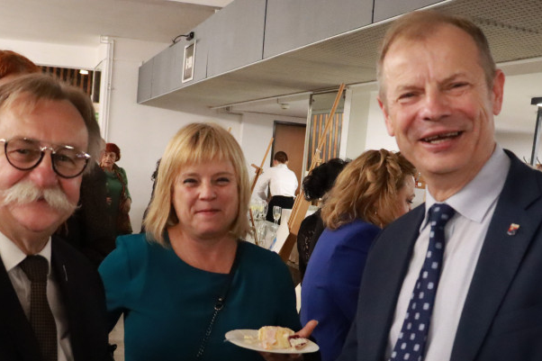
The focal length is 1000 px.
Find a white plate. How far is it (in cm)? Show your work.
Pixel: (256, 345)
Edges: (226, 336), (317, 351)
Span in the image = √((317 − 226)² + (351 − 336)²) = 92 px
True span ≈ 18.1 cm
Distance = focal length × true span / span in the image = 1000 × 18.1 / 92 = 196.7 cm
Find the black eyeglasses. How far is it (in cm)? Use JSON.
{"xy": [36, 151], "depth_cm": 150.7}
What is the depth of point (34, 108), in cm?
150.5
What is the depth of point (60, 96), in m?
1.539
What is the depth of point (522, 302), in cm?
142.2
